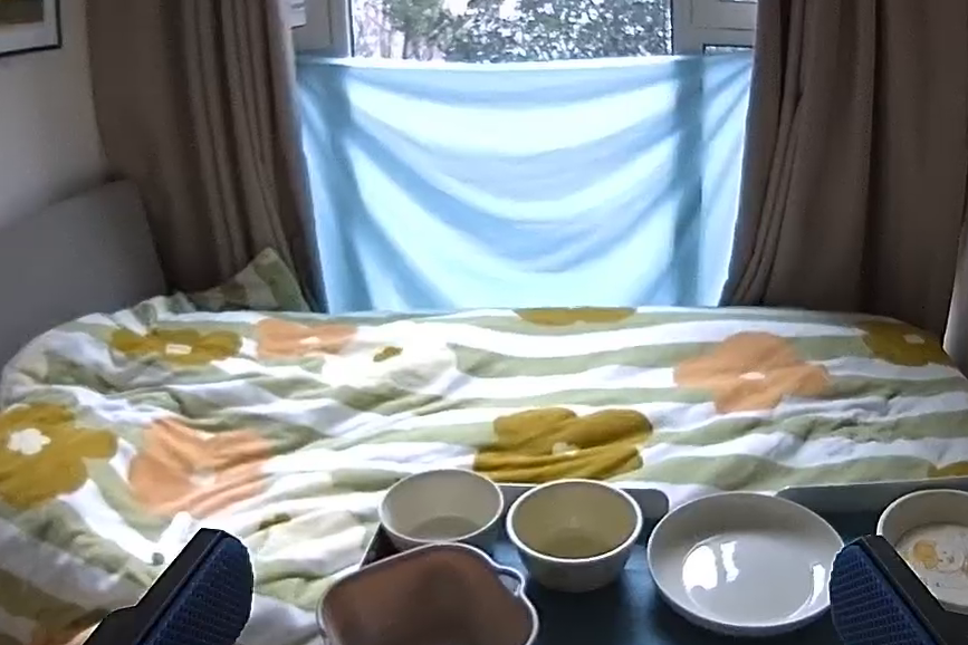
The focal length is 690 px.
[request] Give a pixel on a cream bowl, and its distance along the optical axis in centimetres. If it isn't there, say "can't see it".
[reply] (574, 532), 61 cm
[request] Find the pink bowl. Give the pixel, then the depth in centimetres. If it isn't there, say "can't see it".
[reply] (429, 642), 52 cm
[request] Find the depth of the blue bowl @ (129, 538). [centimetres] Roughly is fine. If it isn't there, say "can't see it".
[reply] can't see it
